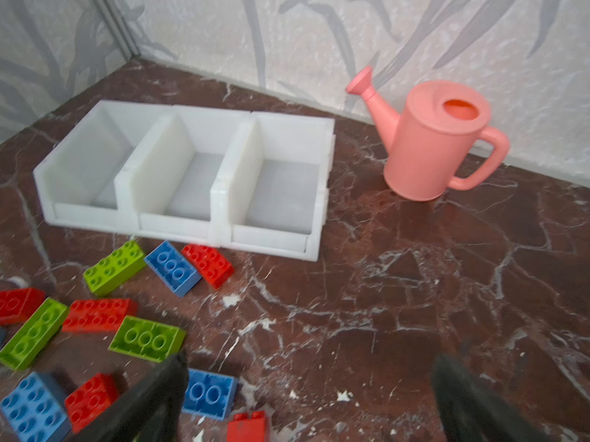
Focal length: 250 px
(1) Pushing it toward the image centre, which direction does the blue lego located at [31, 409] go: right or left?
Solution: Right.
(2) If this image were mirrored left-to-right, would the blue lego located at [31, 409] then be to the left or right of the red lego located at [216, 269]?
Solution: Right.
